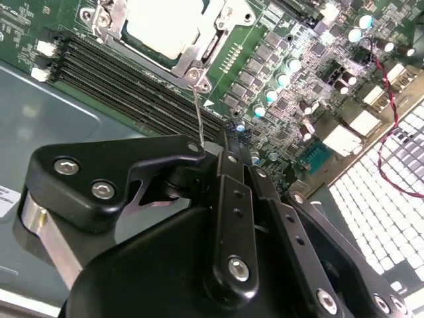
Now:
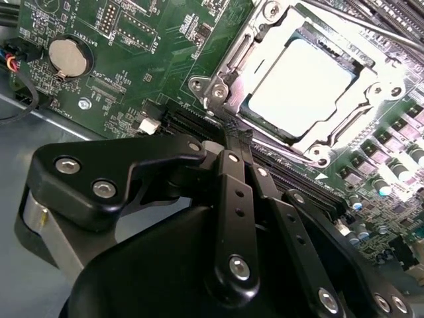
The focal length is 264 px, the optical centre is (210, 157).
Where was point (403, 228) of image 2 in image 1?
[291, 155]
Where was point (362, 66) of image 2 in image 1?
out of view
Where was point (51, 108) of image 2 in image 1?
out of view
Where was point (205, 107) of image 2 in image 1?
[94, 34]
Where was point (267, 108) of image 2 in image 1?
[143, 33]
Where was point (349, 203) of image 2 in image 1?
[236, 128]
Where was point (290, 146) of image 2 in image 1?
[171, 70]
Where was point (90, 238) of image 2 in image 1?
on the gripper
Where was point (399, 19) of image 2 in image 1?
out of view
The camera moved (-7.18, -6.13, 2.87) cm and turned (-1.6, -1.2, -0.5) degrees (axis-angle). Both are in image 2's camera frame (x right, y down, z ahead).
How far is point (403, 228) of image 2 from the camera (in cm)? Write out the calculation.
Match in image 1: (291, 155)
Lens distortion: small
Without the rotation = (291, 155) rotated by (1.6, 1.2, 0.5) degrees = (297, 148)
Disparity in x = 297 - 403 = -106 px
Pixels from centre = 297 - 210 = 87 px
Depth = (focal length × move right - pixels from centre × move ahead) / disparity = (264 × (-7.18) - 87 × 2.87) / (-106) = (-1895.52 - 249.69) / (-106) = -2145.21 / (-106) = 20.2 cm
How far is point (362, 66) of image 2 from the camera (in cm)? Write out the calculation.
Match in image 1: out of view, so can't triangulate
Depth by eye ≈ 13.2 cm
